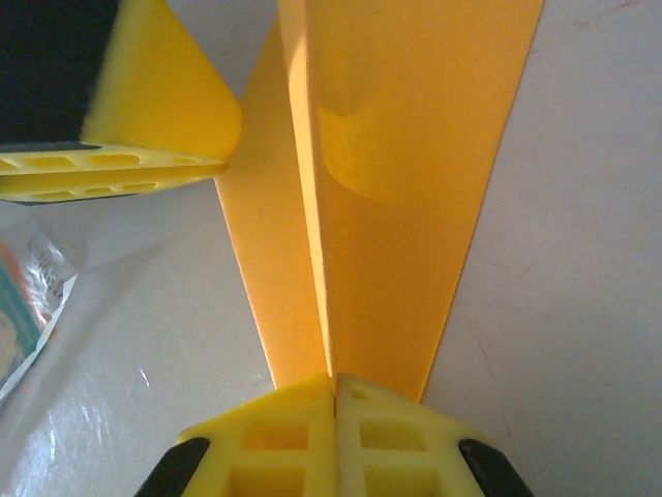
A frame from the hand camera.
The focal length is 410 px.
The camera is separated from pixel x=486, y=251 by 0.10 metres.
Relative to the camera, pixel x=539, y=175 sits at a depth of 0.10 metres.
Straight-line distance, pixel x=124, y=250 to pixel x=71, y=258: 0.04 metres.
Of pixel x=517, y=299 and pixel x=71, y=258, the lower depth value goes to pixel x=517, y=299.
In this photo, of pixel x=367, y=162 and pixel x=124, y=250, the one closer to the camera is pixel x=367, y=162.
